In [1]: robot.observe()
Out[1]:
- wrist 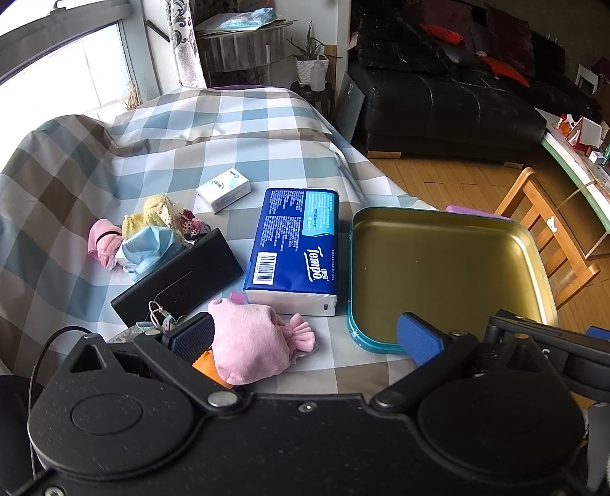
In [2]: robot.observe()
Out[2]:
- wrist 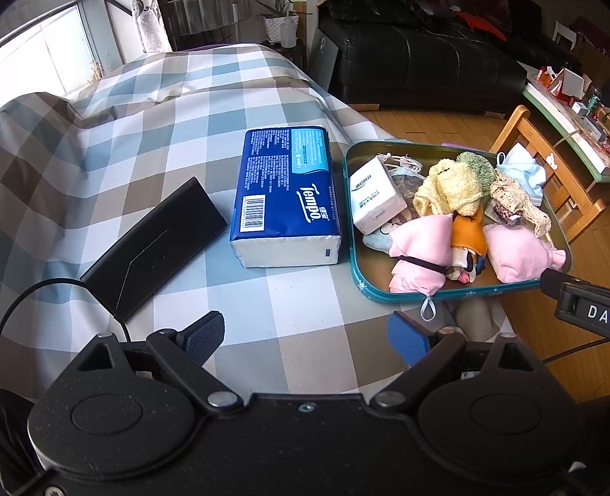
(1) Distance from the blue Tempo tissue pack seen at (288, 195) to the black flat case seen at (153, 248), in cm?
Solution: I get 14.7 cm.
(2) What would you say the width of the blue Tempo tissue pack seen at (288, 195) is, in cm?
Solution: I'd put it at 9.3 cm.
